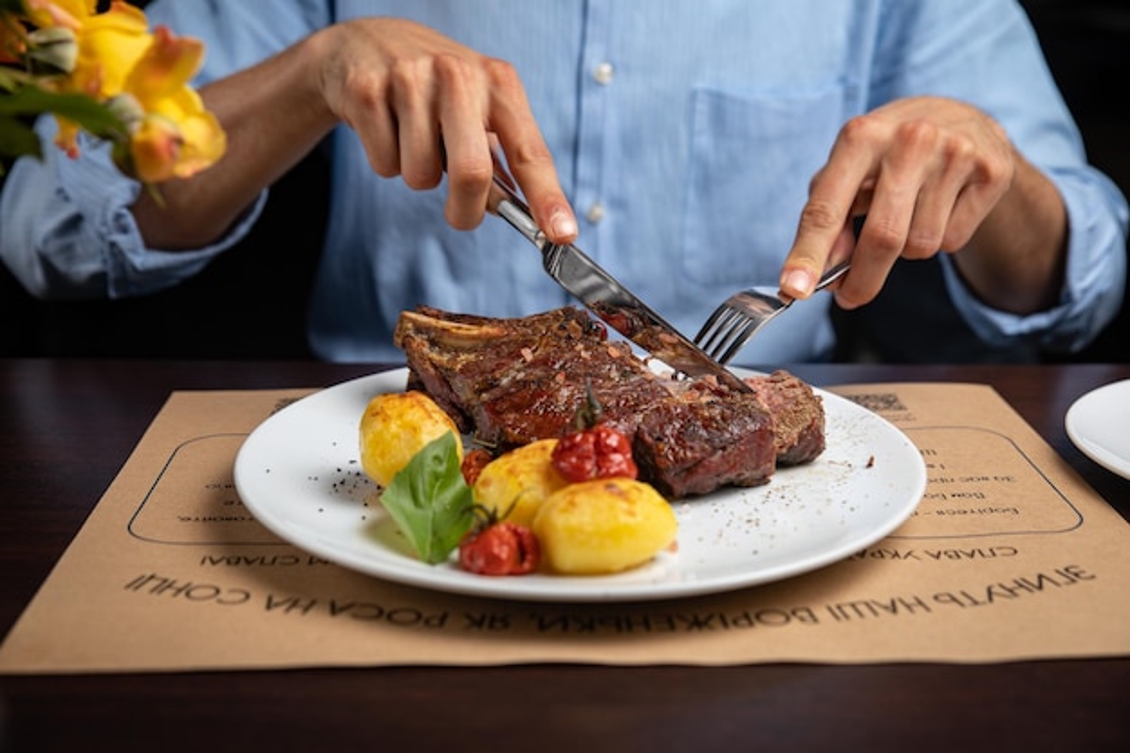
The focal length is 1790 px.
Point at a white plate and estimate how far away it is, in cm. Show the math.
Position in the image: (712, 526)
Edges: (240, 493), (907, 515)
Apparent size = √((907 - 240)² + (515 - 493)²) = 667 px
Actual size ≈ 26.2 cm
Distance = focal length × actual size / apparent size = 1790 × 26.2 / 667 = 70.3 cm
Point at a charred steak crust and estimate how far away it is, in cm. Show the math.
Position in the image: (632, 398)
Edges: (394, 340), (816, 452)
Apparent size = √((816 - 394)² + (452 - 340)²) = 437 px
Actual size ≈ 18.6 cm
Distance = focal length × actual size / apparent size = 1790 × 18.6 / 437 = 76.2 cm
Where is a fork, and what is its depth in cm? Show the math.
Position in the image: (750, 316)
Edges: (699, 345), (849, 260)
Apparent size = √((849 - 699)² + (345 - 260)²) = 172 px
Actual size ≈ 7.8 cm
Distance = focal length × actual size / apparent size = 1790 × 7.8 / 172 = 81.2 cm
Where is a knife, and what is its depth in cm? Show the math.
Position in the image: (609, 295)
Edges: (490, 197), (750, 390)
Apparent size = √((750 - 490)² + (390 - 197)²) = 324 px
Actual size ≈ 14.5 cm
Distance = focal length × actual size / apparent size = 1790 × 14.5 / 324 = 80.1 cm
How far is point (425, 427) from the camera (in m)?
0.71
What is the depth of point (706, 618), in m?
0.64
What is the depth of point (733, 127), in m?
1.09
